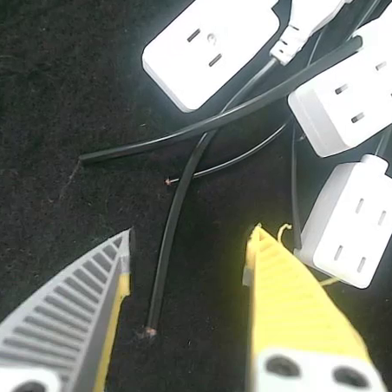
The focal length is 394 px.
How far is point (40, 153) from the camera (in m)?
0.16
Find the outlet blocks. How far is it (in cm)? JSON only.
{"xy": [223, 32], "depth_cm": 14.3}
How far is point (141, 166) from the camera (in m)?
0.17
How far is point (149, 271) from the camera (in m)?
0.17
